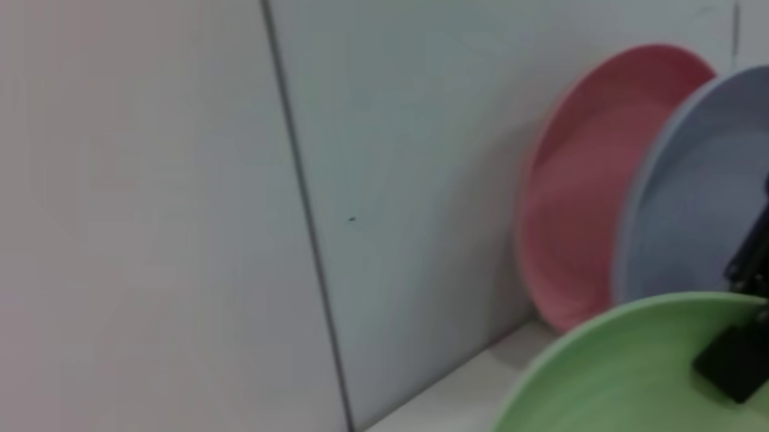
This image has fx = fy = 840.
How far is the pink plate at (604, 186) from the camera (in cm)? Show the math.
True size ≈ 17.7 cm
Edges: (536, 306), (654, 44)
Apparent size = √((654 - 536)² + (306 - 44)²) = 287 px
Depth = focal length · true size / apparent size = 840 · 17.7 / 287 = 51.8 cm
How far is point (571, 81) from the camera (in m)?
0.58
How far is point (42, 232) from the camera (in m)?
0.37
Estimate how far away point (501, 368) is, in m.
0.56
